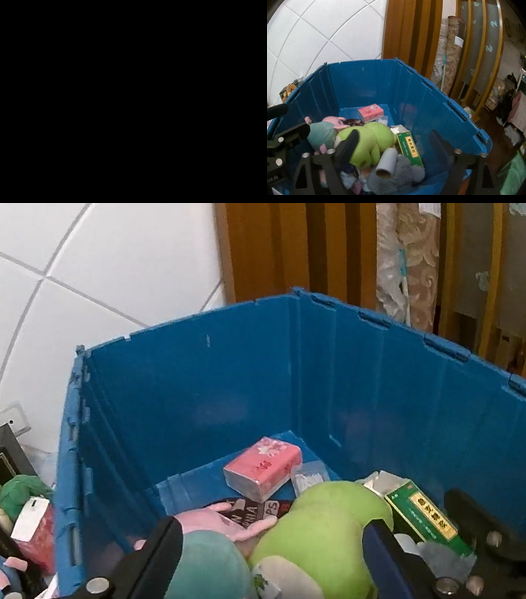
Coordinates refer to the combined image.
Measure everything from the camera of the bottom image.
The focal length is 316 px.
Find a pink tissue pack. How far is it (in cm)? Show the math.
Position in the image: (263, 464)
Edges: (236, 491), (290, 443)
Size in the image = √((290 - 236)² + (491 - 443)²) = 72 px
Real size ≈ 12.8 cm
Distance = focal length × real size / size in the image = 316 × 12.8 / 72 = 56.2 cm
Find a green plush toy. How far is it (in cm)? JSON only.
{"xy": [322, 550], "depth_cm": 26.1}
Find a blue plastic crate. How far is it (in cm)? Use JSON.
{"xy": [374, 379], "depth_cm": 42.2}
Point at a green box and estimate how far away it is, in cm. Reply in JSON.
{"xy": [422, 517], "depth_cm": 36.2}
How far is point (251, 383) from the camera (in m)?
0.59
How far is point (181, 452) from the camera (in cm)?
59.0
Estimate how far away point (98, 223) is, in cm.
51.5
